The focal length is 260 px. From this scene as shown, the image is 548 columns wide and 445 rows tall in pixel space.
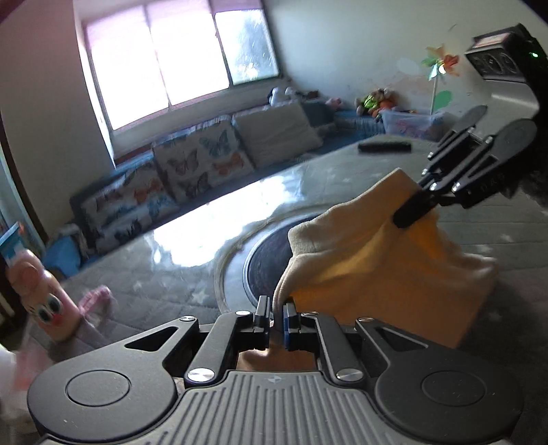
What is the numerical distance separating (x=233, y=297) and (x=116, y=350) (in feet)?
0.800

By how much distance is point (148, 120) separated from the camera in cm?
204.5

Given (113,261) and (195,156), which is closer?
(113,261)

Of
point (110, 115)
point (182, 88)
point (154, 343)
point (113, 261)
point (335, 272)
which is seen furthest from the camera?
point (182, 88)

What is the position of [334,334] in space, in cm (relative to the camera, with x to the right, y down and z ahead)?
(2.0, 3.2, 8.2)

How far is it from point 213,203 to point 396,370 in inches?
22.30

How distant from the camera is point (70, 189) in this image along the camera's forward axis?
1418 mm

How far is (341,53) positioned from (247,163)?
1.403 meters

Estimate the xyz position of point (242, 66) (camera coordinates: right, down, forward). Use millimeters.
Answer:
(-386, -1986, 2406)

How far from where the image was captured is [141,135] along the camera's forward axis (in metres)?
2.058

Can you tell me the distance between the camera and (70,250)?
3.666 feet

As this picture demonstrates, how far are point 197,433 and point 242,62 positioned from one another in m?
3.148

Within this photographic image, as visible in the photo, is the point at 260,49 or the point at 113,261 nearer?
the point at 113,261

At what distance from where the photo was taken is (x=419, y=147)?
0.624m

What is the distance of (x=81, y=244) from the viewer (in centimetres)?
124.8

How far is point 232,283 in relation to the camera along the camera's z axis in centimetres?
32.8

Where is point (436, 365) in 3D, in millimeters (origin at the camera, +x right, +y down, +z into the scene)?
(45, 35, 55)

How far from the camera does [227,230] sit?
45.2cm

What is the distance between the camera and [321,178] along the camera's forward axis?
0.557 meters

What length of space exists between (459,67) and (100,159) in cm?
253.5

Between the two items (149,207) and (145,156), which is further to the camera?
(145,156)

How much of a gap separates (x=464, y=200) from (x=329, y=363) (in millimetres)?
143

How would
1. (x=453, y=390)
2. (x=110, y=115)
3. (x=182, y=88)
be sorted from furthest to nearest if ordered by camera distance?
(x=182, y=88)
(x=110, y=115)
(x=453, y=390)
